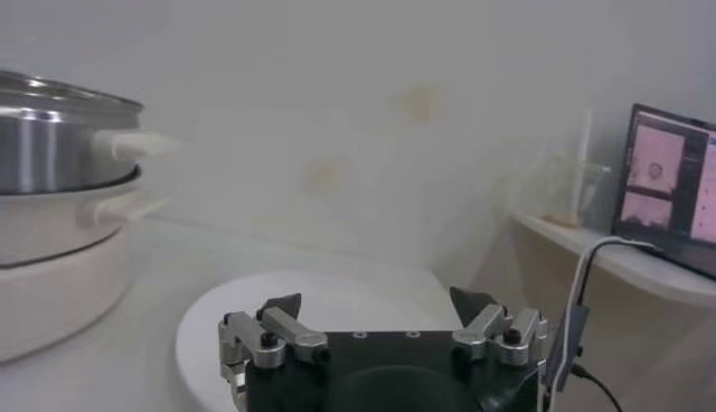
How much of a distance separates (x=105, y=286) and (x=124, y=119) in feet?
0.547

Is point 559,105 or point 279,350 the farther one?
point 559,105

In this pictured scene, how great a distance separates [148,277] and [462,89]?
0.623m

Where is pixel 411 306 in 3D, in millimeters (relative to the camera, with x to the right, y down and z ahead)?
(72, 133, 527)

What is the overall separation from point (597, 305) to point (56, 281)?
3.137ft

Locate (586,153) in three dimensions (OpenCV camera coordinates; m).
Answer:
(0.475, -0.124, 0.769)

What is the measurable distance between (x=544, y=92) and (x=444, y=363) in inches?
29.24

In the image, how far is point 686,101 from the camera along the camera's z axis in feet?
2.576

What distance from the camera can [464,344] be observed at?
0.156 metres

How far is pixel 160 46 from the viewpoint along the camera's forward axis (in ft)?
2.094

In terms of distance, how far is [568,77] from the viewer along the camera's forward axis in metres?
0.739

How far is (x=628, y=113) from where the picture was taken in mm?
772

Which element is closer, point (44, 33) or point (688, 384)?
point (44, 33)

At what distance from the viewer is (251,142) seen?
0.679 metres

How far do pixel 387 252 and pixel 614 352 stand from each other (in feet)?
1.964

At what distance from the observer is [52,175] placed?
0.286 meters

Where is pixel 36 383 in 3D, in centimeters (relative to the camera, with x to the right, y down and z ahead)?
(-26.4, 13.9, 29.8)

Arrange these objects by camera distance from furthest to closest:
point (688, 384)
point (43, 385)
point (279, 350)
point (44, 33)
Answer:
point (688, 384) → point (44, 33) → point (43, 385) → point (279, 350)

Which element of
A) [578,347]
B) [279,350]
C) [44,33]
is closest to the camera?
[279,350]

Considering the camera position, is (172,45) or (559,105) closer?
(172,45)

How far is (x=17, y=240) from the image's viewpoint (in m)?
0.279

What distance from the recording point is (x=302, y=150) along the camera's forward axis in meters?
0.695

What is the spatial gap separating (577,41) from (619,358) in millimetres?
718
